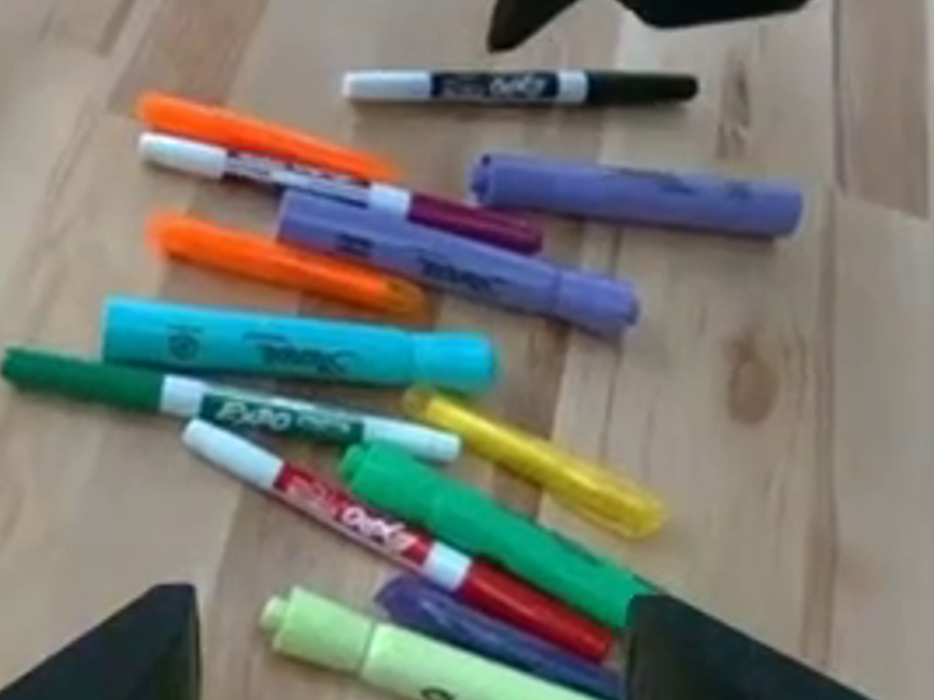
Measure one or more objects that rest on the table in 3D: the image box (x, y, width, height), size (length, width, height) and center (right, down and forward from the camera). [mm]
purple highlighter: [469, 154, 336, 84], [121, 16, 16], [58, -51, 414] mm

